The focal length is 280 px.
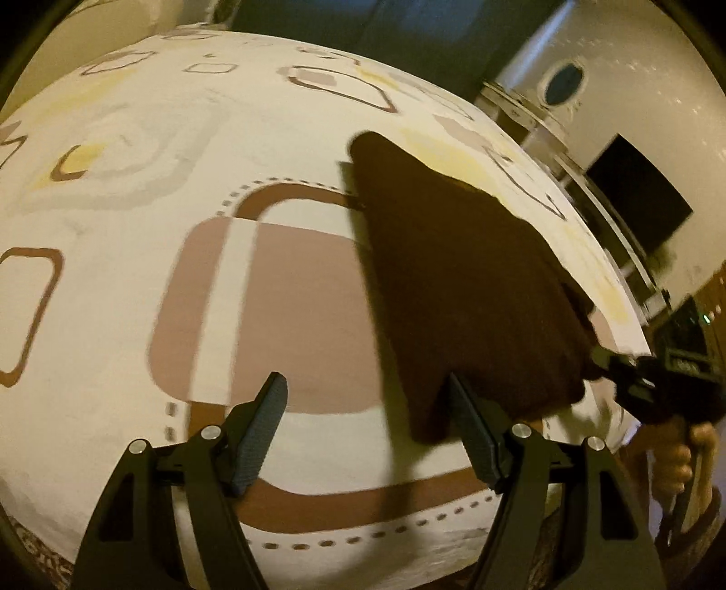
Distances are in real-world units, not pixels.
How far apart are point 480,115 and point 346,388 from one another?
1.394 m

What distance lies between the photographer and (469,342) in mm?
143

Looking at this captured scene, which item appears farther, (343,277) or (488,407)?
(343,277)

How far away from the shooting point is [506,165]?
1.802 ft

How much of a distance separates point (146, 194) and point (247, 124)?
0.493 ft

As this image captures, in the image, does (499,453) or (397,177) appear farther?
(397,177)

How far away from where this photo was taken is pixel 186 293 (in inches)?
4.83

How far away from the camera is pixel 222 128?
21.6 cm

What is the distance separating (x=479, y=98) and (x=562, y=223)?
2.640m

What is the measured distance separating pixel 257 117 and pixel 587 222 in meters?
1.994

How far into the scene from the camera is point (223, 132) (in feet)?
0.697

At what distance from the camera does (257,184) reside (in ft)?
0.608

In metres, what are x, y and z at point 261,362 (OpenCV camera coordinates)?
(-0.048, 0.027, 0.122)

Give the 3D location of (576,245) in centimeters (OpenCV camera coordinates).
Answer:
(45.7, -12.8, 46.3)

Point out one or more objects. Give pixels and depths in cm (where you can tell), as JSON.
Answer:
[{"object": "small garment", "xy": [463, 282], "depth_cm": 16.5}, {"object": "patterned bedsheet", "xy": [136, 150]}]

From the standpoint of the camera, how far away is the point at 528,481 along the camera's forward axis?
0.051m

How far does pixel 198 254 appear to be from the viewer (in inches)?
5.39

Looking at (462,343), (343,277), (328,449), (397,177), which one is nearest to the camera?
(328,449)
